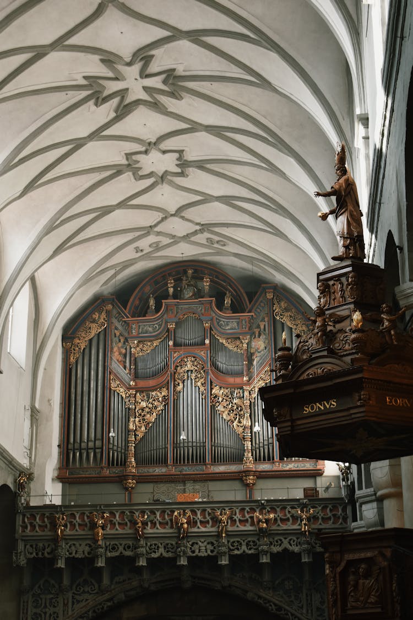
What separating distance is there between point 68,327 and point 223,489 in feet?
21.0

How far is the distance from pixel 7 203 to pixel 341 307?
488 inches

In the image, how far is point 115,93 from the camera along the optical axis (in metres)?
17.8

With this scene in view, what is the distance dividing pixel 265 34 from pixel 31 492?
1286 centimetres

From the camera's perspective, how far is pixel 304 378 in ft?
25.8

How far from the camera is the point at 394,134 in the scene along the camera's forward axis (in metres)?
8.77

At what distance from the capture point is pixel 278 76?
15.7 m

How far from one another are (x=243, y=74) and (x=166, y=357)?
32.3ft

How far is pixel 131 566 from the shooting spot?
803 inches

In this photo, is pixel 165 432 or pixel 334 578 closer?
pixel 334 578

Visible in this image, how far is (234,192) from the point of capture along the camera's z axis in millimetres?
21266

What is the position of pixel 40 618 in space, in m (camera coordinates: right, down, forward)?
(-3.80, 7.06, 19.92)

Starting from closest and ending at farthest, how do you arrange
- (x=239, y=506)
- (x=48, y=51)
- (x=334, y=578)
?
(x=334, y=578) → (x=48, y=51) → (x=239, y=506)

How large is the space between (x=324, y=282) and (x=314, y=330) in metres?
0.53

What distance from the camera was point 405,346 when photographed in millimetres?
7543

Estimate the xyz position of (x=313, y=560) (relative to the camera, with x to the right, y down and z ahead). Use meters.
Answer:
(2.39, 5.61, 19.48)

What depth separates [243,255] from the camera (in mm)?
24156

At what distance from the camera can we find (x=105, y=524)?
2002cm

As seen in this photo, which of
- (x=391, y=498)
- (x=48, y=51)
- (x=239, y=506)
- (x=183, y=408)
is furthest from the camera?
(x=183, y=408)

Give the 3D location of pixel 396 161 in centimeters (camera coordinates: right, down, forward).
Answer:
(188, -147, 861)

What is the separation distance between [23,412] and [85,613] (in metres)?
5.22

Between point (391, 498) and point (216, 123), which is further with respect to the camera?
point (216, 123)
